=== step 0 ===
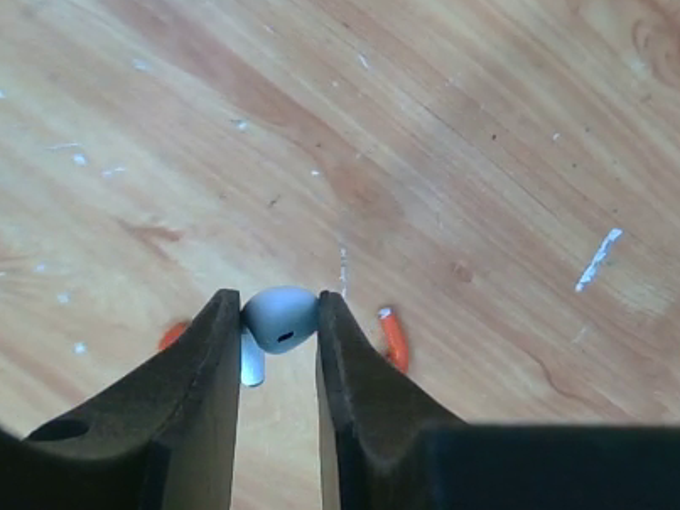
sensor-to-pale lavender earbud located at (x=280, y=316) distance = 14.0 centimeters
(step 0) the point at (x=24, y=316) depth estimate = 24.6 centimeters
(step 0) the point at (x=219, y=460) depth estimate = 9.8 centimeters
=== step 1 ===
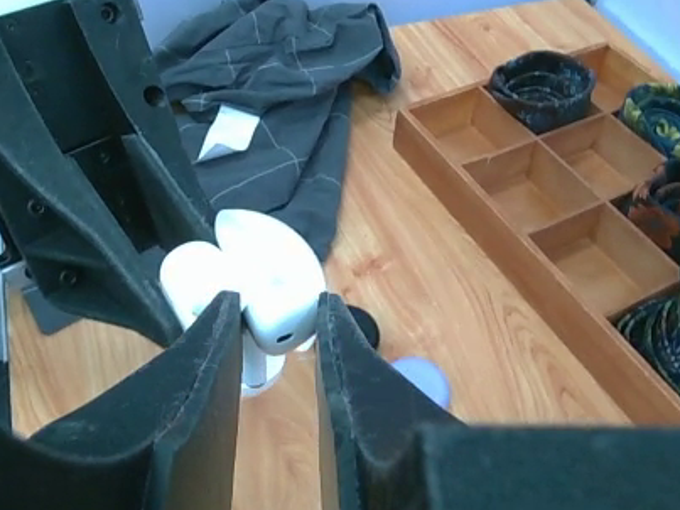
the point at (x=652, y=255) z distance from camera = 51.3 centimeters
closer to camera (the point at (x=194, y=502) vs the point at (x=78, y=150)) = the point at (x=194, y=502)
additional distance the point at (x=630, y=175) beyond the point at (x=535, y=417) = 13.9 centimeters
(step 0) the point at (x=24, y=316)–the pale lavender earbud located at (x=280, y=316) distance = 15.2 centimeters
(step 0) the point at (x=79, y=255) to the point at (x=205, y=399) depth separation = 14.9 centimeters
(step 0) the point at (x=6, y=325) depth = 24.7 centimeters
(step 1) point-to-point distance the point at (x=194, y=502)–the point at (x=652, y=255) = 50.9 centimeters
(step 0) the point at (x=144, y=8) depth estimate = 20.6 centimeters
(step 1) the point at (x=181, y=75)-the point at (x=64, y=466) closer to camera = the point at (x=64, y=466)
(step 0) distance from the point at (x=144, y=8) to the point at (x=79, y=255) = 9.1 centimeters
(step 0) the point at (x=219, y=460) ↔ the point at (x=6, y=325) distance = 18.6 centimeters
